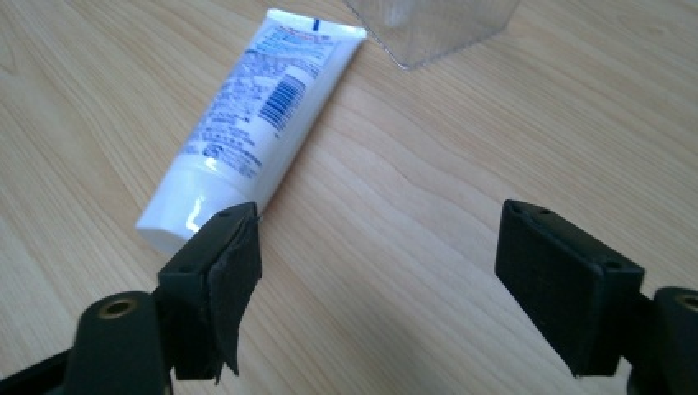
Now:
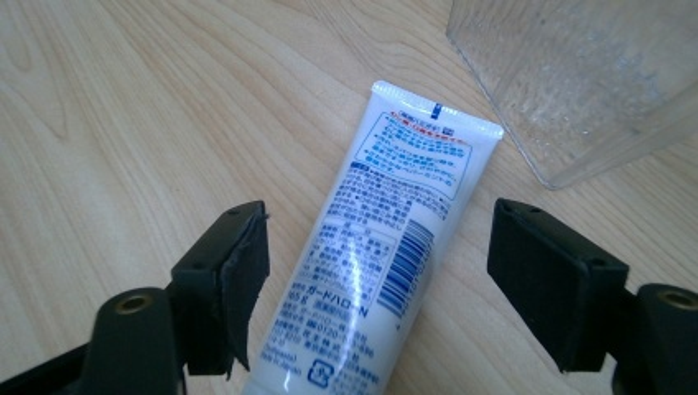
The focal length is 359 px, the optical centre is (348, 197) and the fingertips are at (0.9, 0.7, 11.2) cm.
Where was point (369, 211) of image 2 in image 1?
[255, 71]
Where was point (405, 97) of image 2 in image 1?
[292, 18]
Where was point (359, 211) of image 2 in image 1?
[248, 72]
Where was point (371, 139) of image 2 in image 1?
[261, 38]
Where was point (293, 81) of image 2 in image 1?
[206, 19]
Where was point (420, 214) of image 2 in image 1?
[294, 71]
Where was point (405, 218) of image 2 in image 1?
[282, 73]
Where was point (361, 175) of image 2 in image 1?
[251, 55]
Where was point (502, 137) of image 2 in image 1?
[366, 36]
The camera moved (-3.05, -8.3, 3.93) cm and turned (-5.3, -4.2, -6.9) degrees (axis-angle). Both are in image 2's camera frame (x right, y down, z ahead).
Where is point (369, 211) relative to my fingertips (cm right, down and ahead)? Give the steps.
Same point in image 1: (255, 71)
Lens distortion: small
Corrected for the turn = (255, 71) rotated by (5.3, 4.2, 6.9) degrees = (298, 26)
Shift in y = 26 - 211 = -185 px
Pixels from centre = 26 - 197 = -171 px
Depth = (focal length · move down - pixels from centre · move ahead) / shift = (359 · (-8.3) - (-171) · 3.93) / (-185) = (-2979.7 - (-672.03)) / (-185) = -2307.67 / (-185) = 12.5 cm
Right of the camera = (x - centre x) · depth / focal length = (369 - 348) · 12.5 / 359 = 0.7 cm
Down from the camera = (y - centre y) · depth / focal length = (211 - 197) · 12.5 / 359 = 0.5 cm
Offset = (right, down, depth) - fingertips = (0.7, 0.5, 12.5) - (0.9, 0.7, 11.2) = (-0.2, -0.2, 1.3) cm
Between the fingers? maybe
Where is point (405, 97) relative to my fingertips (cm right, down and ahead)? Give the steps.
Same point in image 1: (292, 18)
Lens distortion: small
Corrected for the turn = (292, 18) rotated by (5.3, 4.2, 6.9) degrees = (341, -28)
Shift in y = -28 - 97 = -125 px
Pixels from centre = -28 - 197 = -225 px
Depth = (focal length · move down - pixels from centre · move ahead) / shift = (359 · (-8.3) - (-225) · 3.93) / (-125) = (-2979.7 - (-884.25)) / (-125) = -2095.45 / (-125) = 16.8 cm
Right of the camera = (x - centre x) · depth / focal length = (405 - 348) · 16.8 / 359 = 2.7 cm
Down from the camera = (y - centre y) · depth / focal length = (97 - 197) · 16.8 / 359 = -4.7 cm
Offset = (right, down, depth) - fingertips = (2.7, -4.7, 16.8) - (0.9, 0.7, 11.2) = (1.8, -5.4, 5.6) cm
Between the fingers? no
